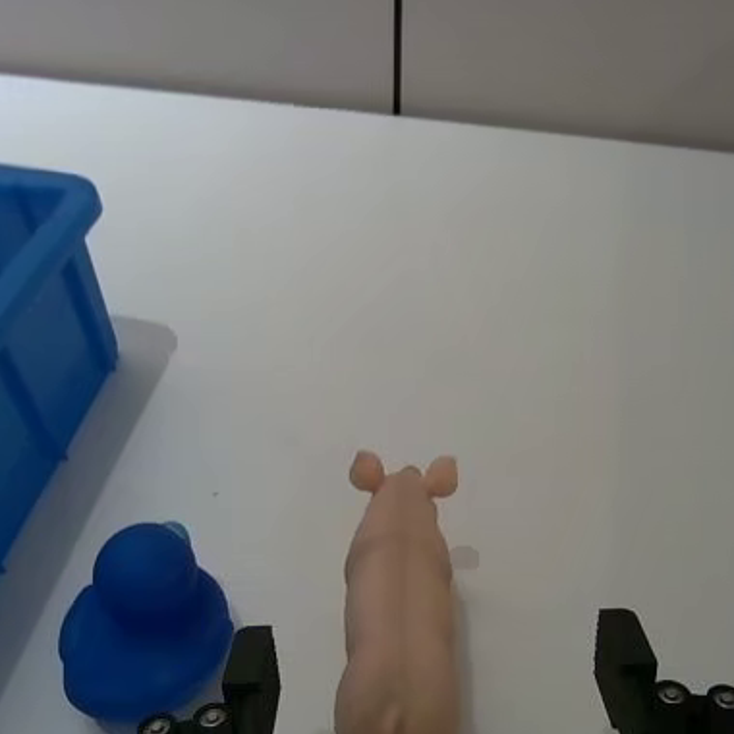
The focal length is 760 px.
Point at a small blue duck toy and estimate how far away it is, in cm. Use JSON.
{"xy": [147, 619], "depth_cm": 19.5}
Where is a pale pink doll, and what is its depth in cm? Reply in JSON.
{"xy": [404, 622], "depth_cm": 18.6}
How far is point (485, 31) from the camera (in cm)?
42.5
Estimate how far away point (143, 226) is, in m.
0.369
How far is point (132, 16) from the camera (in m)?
0.449
